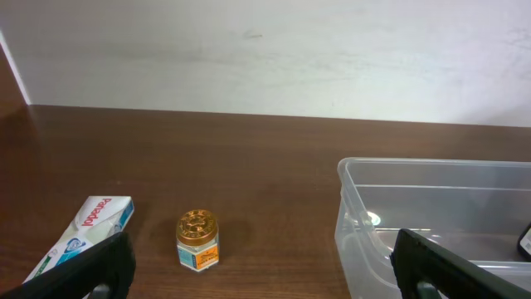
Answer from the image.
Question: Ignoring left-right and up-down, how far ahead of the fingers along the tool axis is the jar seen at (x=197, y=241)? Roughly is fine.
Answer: 12 centimetres

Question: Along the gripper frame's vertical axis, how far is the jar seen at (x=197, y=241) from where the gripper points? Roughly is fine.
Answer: down 11 centimetres

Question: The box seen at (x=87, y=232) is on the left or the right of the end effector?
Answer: left

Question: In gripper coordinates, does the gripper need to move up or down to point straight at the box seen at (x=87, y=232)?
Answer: down

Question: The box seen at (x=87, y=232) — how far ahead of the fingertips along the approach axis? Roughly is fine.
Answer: 13 centimetres

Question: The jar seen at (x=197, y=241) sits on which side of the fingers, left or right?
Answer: left

